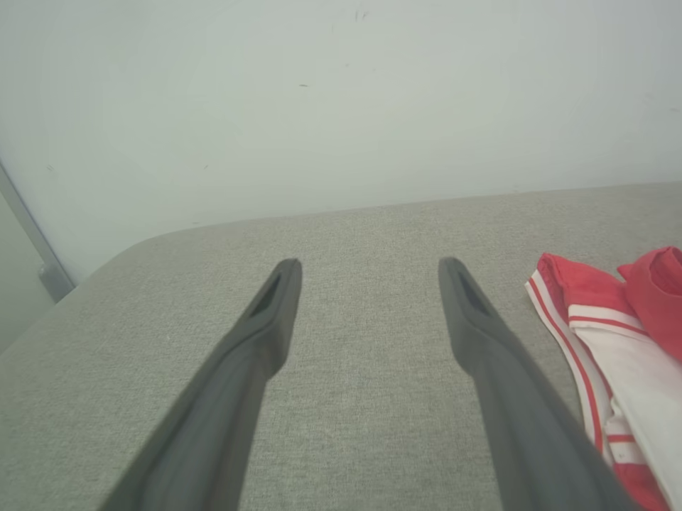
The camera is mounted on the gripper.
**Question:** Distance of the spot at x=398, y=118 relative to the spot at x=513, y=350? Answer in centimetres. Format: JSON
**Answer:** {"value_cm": 59.2}

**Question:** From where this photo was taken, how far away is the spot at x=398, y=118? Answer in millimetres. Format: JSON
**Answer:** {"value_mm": 594}

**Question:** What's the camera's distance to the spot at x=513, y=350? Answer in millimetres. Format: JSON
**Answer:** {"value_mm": 68}

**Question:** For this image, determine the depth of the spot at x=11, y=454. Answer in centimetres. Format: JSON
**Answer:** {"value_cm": 25.0}

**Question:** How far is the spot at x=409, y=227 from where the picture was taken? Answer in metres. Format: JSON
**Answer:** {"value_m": 0.419}

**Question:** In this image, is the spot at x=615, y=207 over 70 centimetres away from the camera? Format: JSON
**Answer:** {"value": false}

